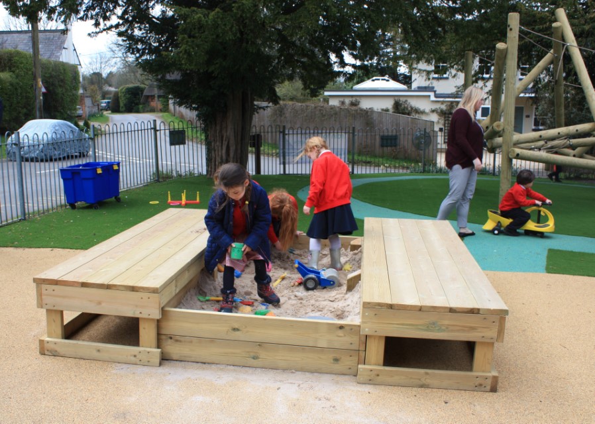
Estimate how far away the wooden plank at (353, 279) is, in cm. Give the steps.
Edge pixels: (359, 270), (346, 292)
Actual size: about 24.0 cm
Apparent size = sqrt((359 - 346)^2 + (292 - 270)^2) = 26 px
Focal length: about 560 px
Depth = focal length * actual size / apparent size = 560 * 24.0 / 26 = 516.9 cm
